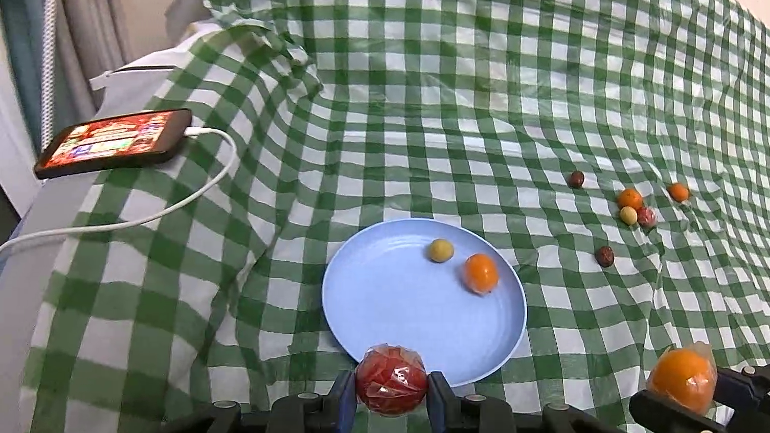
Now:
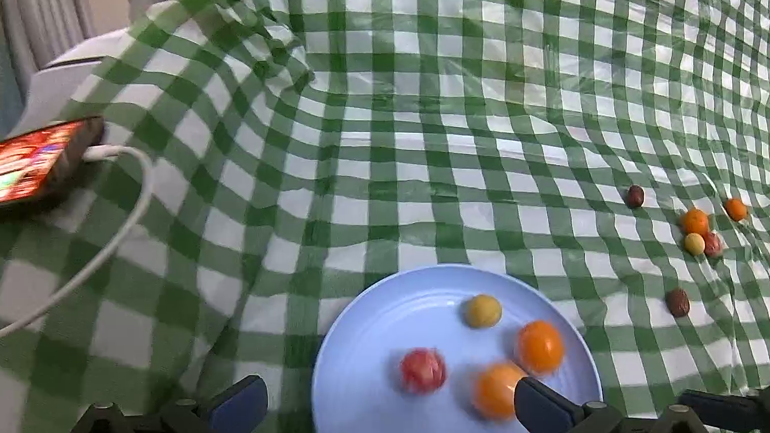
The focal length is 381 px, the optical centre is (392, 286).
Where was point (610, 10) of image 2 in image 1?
[566, 29]
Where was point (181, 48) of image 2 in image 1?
[229, 65]
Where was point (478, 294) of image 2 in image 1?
[437, 238]
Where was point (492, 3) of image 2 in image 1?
[464, 28]
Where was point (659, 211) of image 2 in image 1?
[598, 191]
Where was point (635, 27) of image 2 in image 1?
[588, 41]
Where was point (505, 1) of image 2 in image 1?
[475, 26]
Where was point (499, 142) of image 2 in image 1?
[466, 139]
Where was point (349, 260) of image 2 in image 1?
[349, 218]
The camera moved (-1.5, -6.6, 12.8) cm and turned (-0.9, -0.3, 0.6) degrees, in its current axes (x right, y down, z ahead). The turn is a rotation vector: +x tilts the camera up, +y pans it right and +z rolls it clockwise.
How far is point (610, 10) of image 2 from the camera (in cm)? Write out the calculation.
Same point in image 1: (566, 29)
Lens distortion: too large to triangulate
Estimated depth ≈ 38.9 cm
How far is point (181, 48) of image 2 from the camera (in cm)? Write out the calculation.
Same point in image 1: (229, 65)
Lens distortion: too large to triangulate
Estimated depth ≈ 25.6 cm
